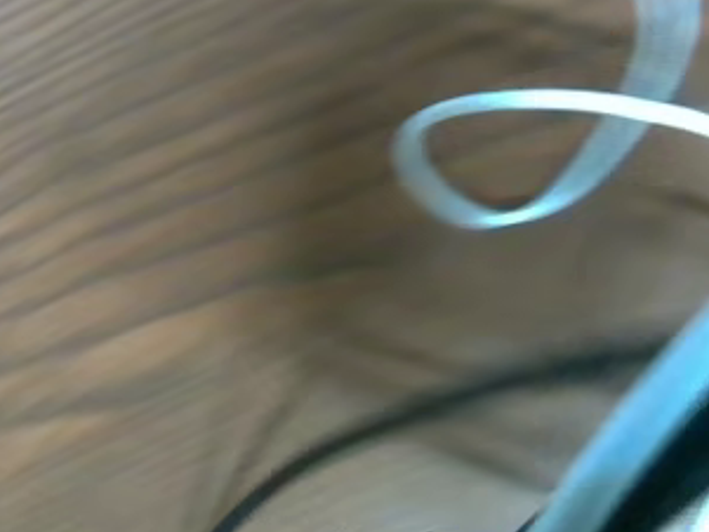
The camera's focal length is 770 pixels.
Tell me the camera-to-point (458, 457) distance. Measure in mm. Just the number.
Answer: 196
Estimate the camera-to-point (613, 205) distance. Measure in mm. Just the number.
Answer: 194
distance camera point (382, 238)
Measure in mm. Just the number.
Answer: 207
